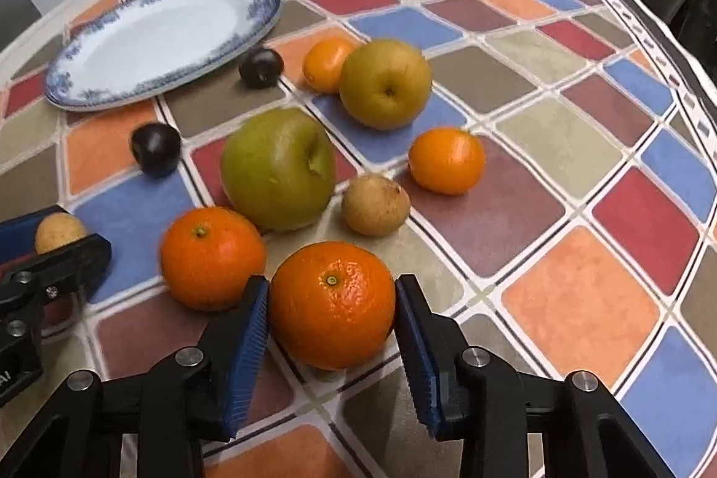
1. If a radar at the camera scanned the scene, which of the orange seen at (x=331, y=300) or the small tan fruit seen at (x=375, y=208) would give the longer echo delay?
the small tan fruit
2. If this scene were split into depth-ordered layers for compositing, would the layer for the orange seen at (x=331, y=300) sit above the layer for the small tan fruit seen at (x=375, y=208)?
yes
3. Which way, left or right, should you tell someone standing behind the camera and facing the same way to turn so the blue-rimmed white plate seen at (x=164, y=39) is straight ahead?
left
